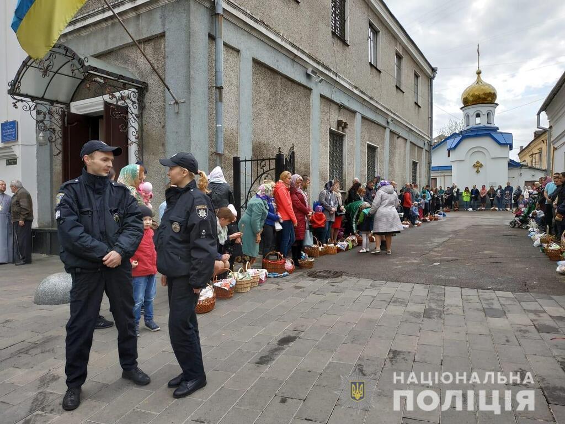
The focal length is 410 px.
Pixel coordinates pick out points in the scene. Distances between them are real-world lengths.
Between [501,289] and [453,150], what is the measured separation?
35.3 metres

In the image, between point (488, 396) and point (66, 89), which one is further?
point (66, 89)

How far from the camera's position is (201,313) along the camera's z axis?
16.4ft

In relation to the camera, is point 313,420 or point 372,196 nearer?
point 313,420

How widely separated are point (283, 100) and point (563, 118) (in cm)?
1340

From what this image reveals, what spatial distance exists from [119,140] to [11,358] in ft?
17.3

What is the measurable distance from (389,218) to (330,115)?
482cm

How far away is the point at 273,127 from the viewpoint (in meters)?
10.1

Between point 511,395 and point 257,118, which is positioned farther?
point 257,118

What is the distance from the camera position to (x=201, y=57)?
7.61 meters

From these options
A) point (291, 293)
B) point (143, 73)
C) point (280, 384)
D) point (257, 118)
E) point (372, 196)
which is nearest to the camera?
point (280, 384)

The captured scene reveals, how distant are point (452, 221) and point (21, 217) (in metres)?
17.8

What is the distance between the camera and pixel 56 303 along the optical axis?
5.54m

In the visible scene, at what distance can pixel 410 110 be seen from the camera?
21484mm

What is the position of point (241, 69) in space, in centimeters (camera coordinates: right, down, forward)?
(-88, -306, 874)

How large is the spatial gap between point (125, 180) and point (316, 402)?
3.02 metres

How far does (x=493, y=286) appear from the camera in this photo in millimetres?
6375

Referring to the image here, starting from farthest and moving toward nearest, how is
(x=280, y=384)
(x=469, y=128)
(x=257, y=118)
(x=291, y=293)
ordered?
(x=469, y=128) > (x=257, y=118) > (x=291, y=293) > (x=280, y=384)

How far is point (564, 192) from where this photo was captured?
9375 mm

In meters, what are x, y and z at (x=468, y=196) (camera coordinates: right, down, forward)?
(14.49, -1.23, 31.78)

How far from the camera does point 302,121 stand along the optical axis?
11.3m

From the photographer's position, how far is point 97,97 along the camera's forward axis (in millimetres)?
8766

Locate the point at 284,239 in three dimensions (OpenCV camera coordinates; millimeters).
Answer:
(47, 522, 7781)
